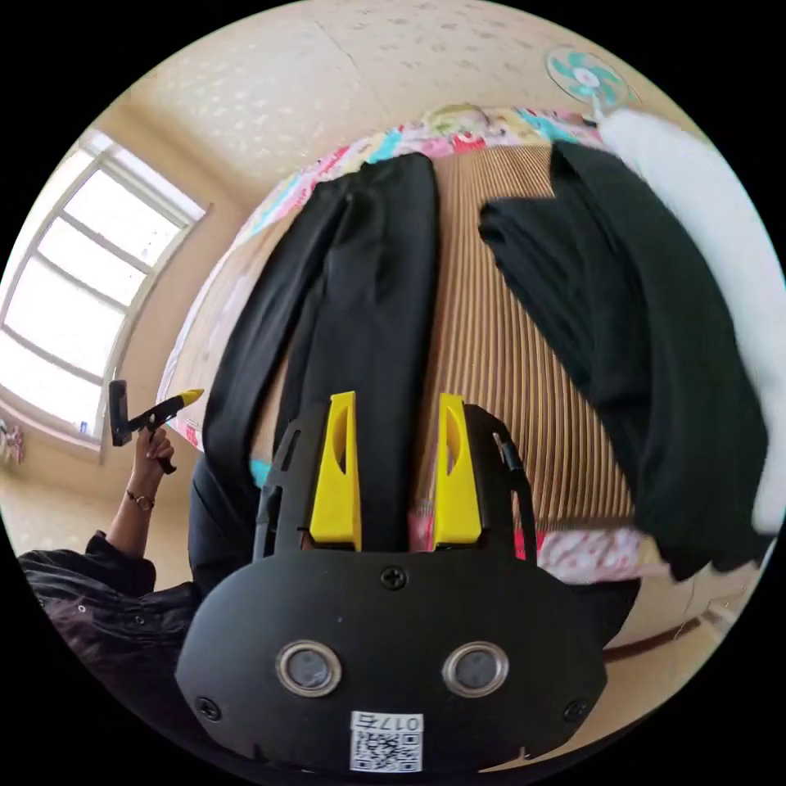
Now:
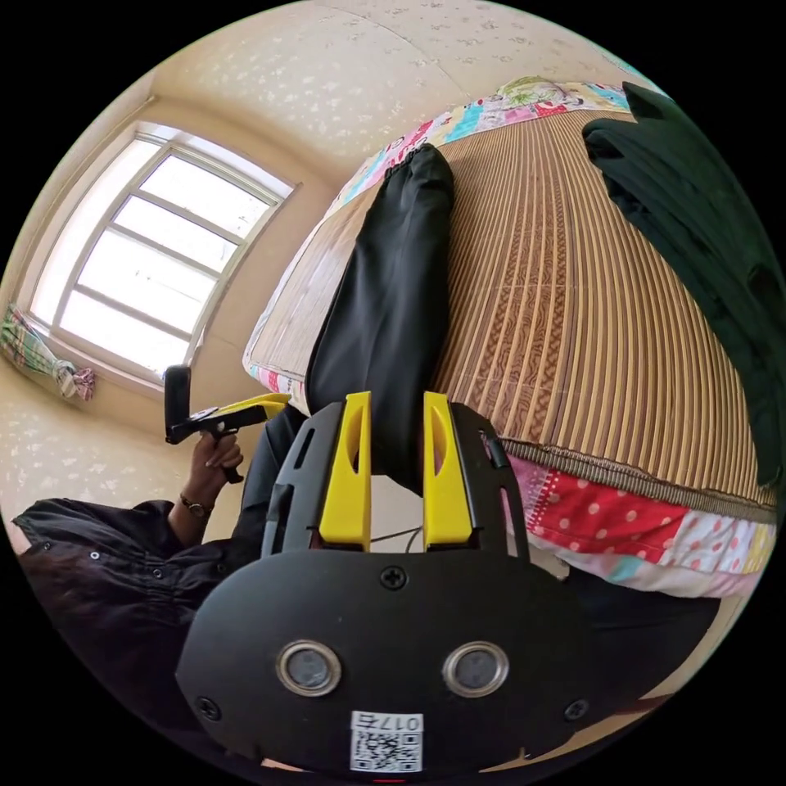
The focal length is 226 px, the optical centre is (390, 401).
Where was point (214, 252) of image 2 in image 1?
[123, 284]
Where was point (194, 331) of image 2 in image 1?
[105, 374]
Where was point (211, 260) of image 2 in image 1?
[120, 293]
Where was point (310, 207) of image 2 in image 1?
[219, 232]
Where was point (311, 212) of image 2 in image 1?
[220, 238]
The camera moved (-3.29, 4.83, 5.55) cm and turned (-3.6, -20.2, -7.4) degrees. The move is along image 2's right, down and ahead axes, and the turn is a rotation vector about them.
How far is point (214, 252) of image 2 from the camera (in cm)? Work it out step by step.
Match in image 1: (123, 284)
Lens distortion: too large to triangulate
Estimated depth ≈ 119.3 cm
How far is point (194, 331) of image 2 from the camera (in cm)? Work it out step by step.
Match in image 1: (105, 374)
Lens distortion: too large to triangulate
Estimated depth ≈ 123.4 cm
